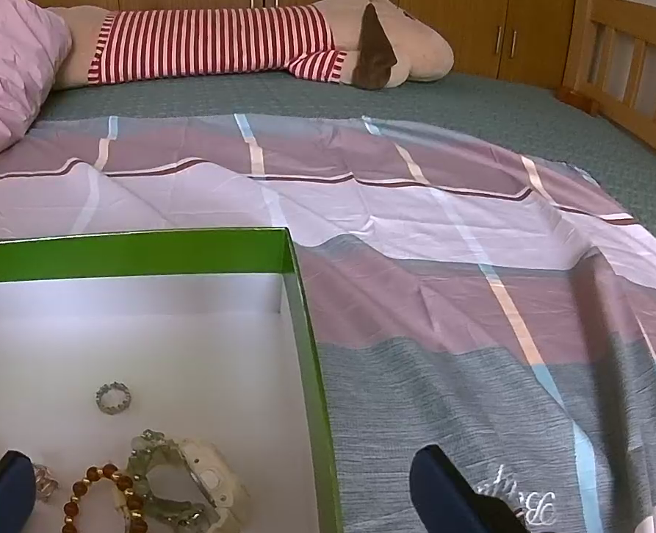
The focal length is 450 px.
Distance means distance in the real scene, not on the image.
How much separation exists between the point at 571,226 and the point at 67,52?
893 mm

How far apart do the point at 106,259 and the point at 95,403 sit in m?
0.093

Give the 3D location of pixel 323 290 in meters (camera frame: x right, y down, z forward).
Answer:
(-0.003, 0.018, 0.341)

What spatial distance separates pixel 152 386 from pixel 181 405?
0.078 feet

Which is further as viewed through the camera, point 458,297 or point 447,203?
point 447,203

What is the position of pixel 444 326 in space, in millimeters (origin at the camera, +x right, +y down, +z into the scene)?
(86, 41, 322)

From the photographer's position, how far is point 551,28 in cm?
122.5

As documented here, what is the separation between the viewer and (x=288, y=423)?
0.246 metres

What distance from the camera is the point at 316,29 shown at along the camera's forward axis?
889 millimetres

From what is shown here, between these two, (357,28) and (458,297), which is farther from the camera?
(357,28)

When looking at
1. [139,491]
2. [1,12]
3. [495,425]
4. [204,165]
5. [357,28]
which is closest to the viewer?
[139,491]

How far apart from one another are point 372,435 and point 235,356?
0.332 feet

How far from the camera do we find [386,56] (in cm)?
87.6

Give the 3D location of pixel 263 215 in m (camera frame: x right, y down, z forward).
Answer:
(-0.059, -0.048, 0.419)

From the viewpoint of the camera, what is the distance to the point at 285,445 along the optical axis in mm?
234

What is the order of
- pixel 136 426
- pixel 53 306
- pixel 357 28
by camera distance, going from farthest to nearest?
pixel 357 28 > pixel 53 306 > pixel 136 426

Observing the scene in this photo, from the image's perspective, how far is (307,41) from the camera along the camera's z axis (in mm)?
890

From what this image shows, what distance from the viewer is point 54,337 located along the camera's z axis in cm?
26.9

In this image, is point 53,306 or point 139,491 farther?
point 53,306

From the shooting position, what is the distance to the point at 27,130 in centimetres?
59.3

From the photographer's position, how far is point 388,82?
903mm

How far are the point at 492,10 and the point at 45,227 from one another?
1.349 m

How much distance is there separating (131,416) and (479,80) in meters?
1.303
